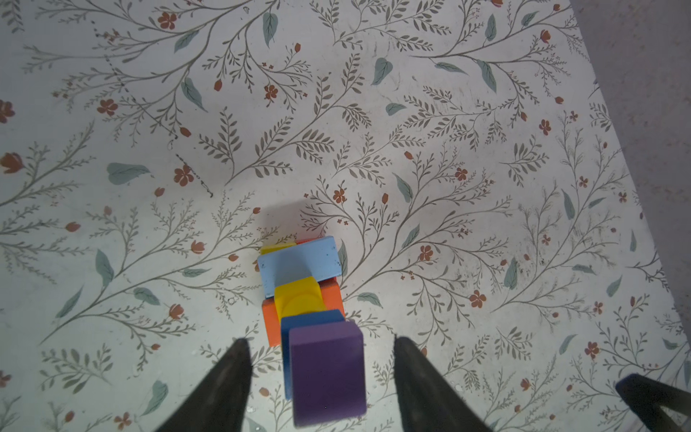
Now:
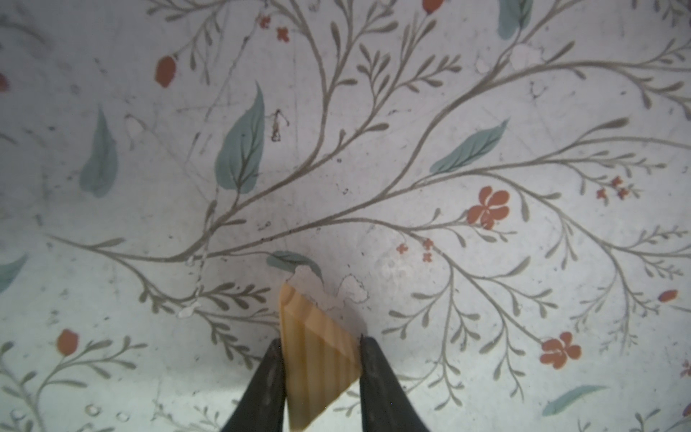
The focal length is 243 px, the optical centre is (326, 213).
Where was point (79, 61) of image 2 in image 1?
out of view
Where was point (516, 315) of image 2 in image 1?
out of view
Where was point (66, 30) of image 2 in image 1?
out of view
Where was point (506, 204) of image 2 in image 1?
out of view
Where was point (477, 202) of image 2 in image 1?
out of view
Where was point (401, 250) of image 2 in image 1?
out of view
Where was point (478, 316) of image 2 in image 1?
out of view
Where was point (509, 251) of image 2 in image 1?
out of view
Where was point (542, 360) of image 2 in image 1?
out of view
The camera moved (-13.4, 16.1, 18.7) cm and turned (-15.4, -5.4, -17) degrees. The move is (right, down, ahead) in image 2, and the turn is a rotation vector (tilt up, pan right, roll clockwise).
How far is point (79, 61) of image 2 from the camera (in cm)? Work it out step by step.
Same point in image 1: out of view, so can't triangulate
Depth ≈ 7.1 cm
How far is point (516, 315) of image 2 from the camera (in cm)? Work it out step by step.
Same point in image 1: out of view, so can't triangulate
Depth ≈ 10.0 cm
